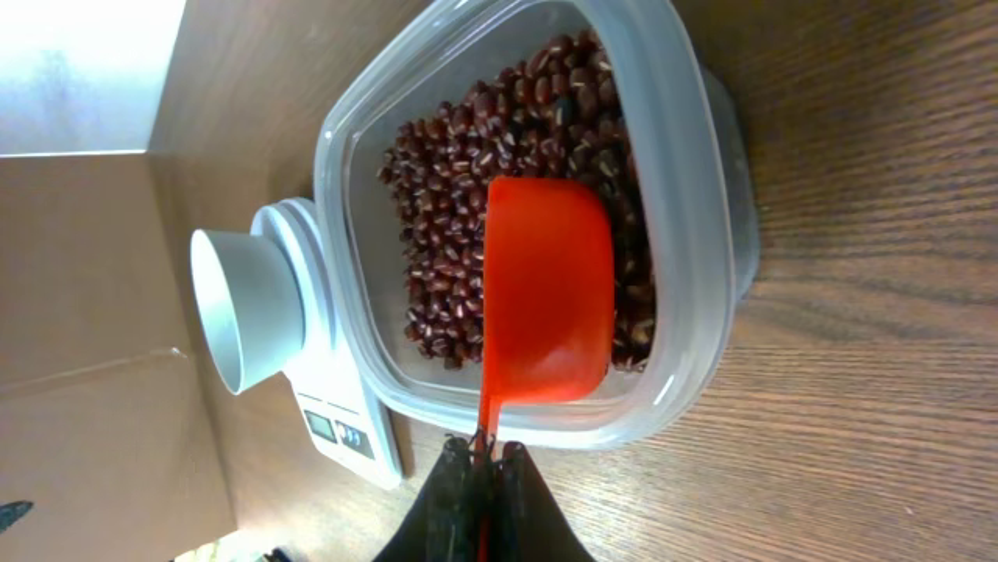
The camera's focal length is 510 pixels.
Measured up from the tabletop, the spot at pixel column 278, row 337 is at 6 centimetres.
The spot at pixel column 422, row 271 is 5 centimetres above the tabletop.
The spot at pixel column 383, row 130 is 6 centimetres above the tabletop.
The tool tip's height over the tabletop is 10 centimetres.
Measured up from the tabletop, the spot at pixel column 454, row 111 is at 5 centimetres.
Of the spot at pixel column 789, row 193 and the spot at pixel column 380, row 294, the spot at pixel column 789, row 193 is lower.
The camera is 16 centimetres above the tabletop.
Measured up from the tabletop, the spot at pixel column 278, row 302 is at 6 centimetres.
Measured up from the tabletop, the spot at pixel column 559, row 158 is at 5 centimetres.
